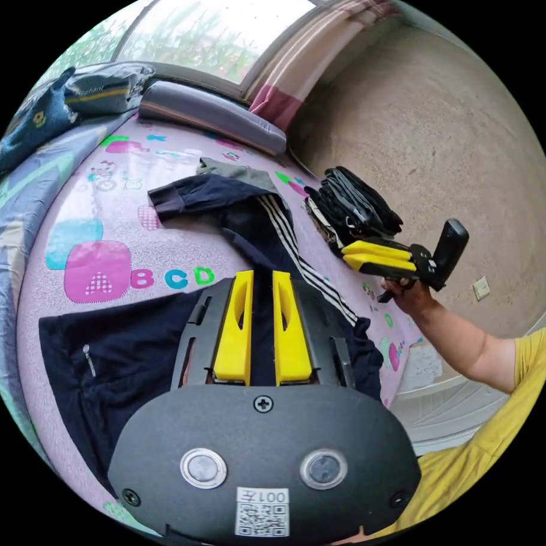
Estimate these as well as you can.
The spot at 262,336 or the spot at 152,157, which one's closer?
=> the spot at 262,336
What's the spatial distance between the spot at 262,336 and the spot at 152,157? No need to be exact.
=> approximately 25 in
In terms of distance from the camera, by what margin does the spot at 190,140 exceed the spot at 179,274? No need to be exact.
=> approximately 12 in
is the spot at 151,360 closer than 4 in to the camera
Answer yes or no.
=> no
